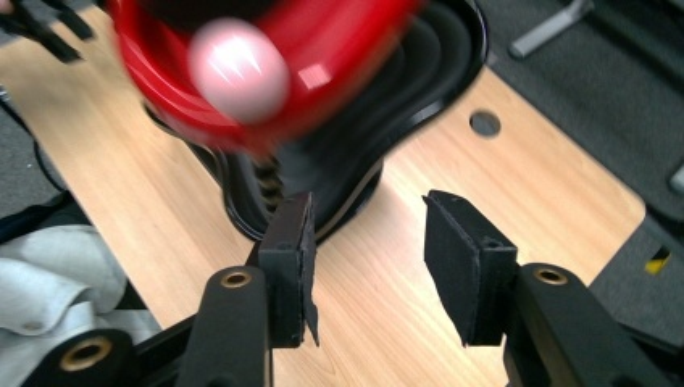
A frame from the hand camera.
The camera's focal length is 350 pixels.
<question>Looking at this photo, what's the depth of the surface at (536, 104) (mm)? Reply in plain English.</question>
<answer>It's roughly 1363 mm from the lens.</answer>
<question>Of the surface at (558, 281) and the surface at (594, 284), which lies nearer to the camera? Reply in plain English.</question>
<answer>the surface at (558, 281)</answer>
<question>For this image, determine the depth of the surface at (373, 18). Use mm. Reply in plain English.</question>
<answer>Around 138 mm.</answer>
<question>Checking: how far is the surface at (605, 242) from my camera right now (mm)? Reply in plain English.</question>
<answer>Around 473 mm.</answer>
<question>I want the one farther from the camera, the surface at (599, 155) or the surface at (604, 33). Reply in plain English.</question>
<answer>The surface at (604, 33) is farther.</answer>
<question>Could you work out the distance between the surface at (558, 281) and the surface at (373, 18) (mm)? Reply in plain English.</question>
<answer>About 116 mm.</answer>
